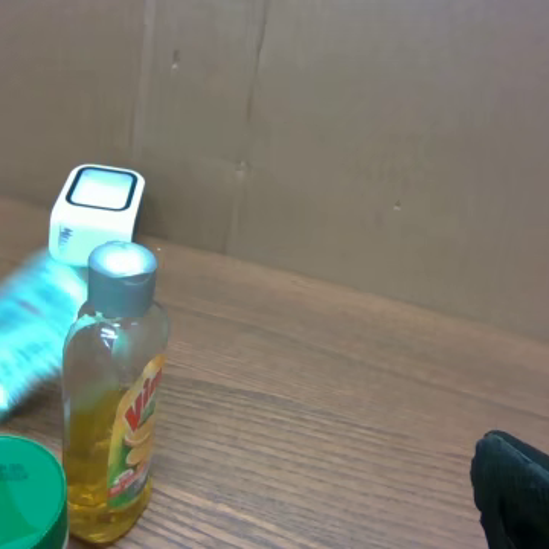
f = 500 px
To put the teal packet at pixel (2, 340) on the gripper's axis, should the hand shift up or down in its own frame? down
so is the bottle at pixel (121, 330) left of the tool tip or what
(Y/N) Y
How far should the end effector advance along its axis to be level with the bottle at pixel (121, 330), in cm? 12.1
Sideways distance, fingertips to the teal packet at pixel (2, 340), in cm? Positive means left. +16.2
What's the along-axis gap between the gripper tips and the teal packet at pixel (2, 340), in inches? 8.5
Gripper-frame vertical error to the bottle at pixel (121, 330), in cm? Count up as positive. -4.6
